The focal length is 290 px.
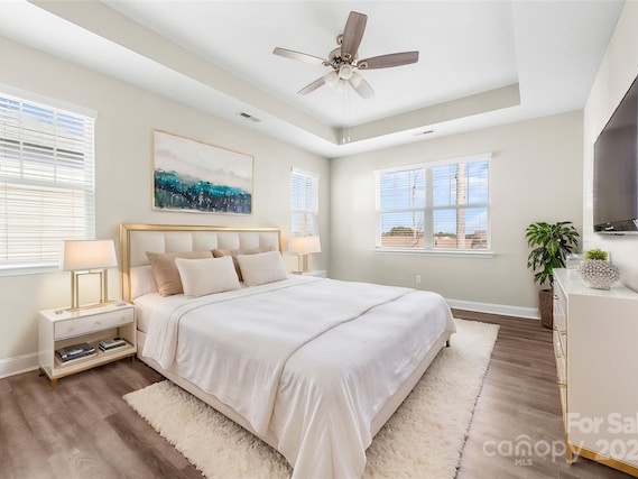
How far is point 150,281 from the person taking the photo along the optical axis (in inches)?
117

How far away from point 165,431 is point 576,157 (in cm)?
508

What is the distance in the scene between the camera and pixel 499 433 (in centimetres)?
172

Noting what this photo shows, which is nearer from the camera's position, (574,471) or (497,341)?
(574,471)

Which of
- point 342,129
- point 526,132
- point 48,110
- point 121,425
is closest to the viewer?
point 121,425

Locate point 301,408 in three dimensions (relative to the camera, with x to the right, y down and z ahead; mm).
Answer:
(-82, 774, 1339)

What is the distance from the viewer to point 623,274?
197 cm

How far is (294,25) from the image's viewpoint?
8.40 feet

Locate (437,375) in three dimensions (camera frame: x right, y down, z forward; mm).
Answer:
(980, 1117, 2401)

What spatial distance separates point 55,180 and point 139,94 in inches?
48.0

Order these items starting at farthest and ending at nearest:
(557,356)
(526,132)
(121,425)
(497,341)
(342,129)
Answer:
(342,129) → (526,132) → (497,341) → (557,356) → (121,425)

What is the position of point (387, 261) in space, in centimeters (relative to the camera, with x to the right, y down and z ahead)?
(123, 40, 522)

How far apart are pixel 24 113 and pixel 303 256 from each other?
12.0 feet

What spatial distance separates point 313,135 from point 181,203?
7.26 ft

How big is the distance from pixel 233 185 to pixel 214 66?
1450mm

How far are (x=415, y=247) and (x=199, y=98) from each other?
3.86 metres

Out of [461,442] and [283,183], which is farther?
[283,183]

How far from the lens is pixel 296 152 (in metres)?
5.14

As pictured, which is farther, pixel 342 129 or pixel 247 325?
pixel 342 129

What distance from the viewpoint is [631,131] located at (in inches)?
66.1

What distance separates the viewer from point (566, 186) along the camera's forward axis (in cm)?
373

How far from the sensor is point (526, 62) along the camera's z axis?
8.60 feet

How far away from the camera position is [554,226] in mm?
3616
